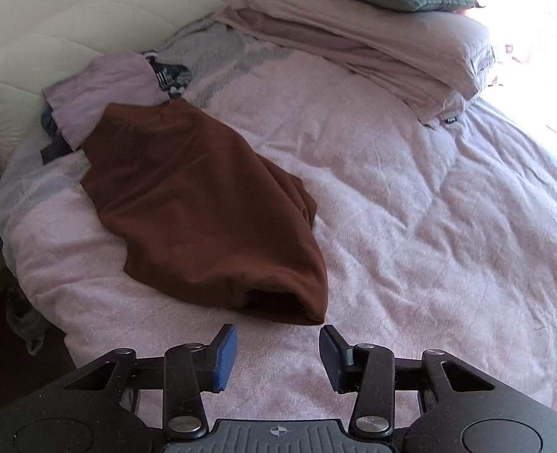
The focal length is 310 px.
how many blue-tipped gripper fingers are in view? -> Two
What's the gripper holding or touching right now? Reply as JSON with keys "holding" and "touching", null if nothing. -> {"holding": null, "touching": null}
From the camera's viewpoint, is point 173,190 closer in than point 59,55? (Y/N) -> Y.
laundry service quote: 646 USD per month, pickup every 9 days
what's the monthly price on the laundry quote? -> 646 USD
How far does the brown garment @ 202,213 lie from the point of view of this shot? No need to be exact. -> About 398 millimetres.
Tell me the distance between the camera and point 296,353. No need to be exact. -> About 310 millimetres.
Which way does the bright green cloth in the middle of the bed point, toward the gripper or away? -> It's brown, not green; its open end points toward the gripper.
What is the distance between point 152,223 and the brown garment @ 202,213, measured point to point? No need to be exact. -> About 69 millimetres.
